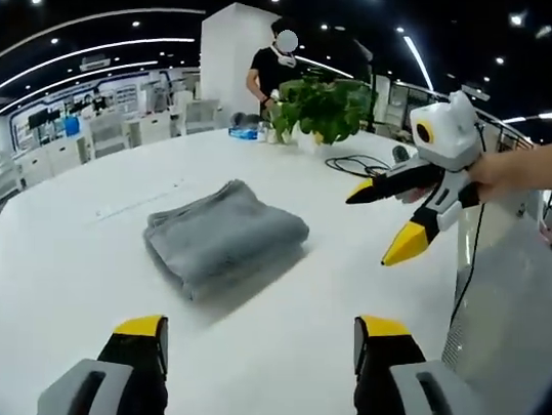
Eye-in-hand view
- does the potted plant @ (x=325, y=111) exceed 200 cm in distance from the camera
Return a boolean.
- False
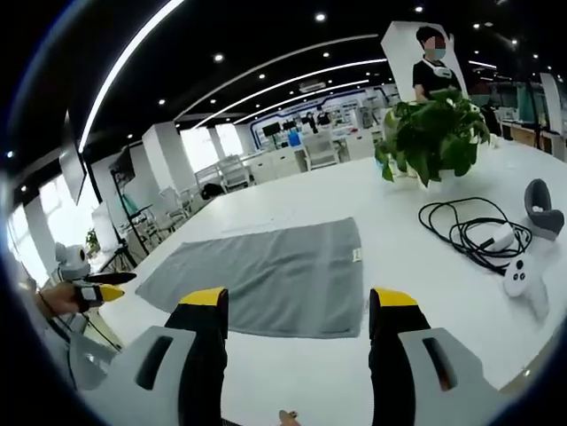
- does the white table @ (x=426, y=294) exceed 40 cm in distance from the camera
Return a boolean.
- False
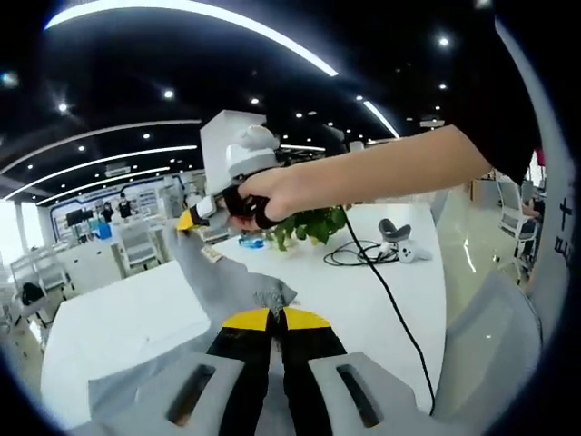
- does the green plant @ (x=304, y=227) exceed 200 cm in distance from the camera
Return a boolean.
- False
